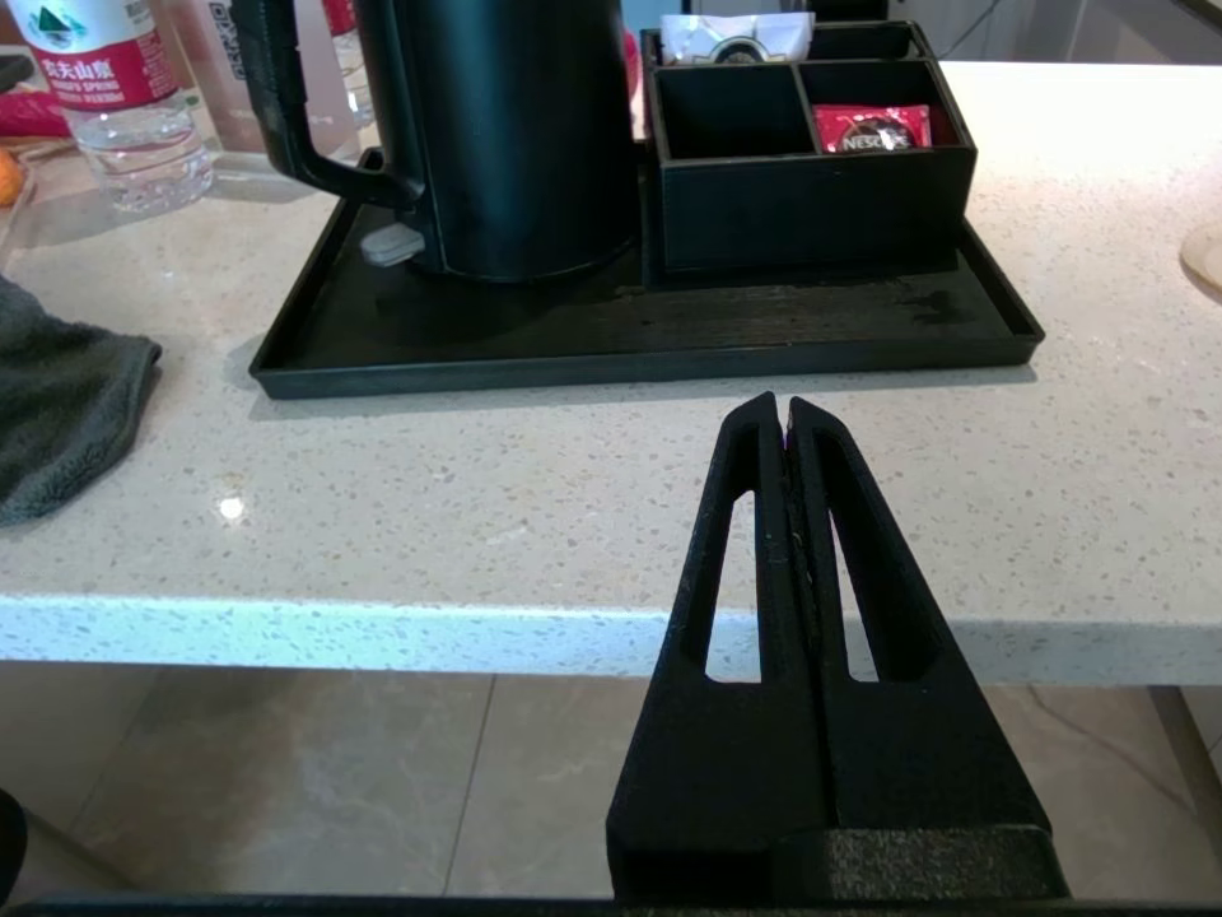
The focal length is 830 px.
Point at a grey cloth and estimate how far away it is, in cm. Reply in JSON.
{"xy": [4, 376], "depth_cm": 34.3}
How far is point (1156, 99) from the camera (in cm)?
65.0
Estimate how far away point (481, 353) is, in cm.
39.0
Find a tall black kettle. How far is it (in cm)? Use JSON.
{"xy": [507, 139], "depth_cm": 38.3}
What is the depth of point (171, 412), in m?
0.362
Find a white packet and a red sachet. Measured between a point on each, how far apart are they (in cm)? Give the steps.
White packet: pixel (735, 38), depth ~ 47.8 cm
Red sachet: pixel (873, 126), depth ~ 47.1 cm
Gap across the image ~ 9.6 cm
Depth gap = 47.8 - 47.1 = 0.7 cm
Straight-line distance = sqrt(gap across the image**2 + depth gap**2) = sqrt(9.6**2 + 0.7**2) = 9.6 cm
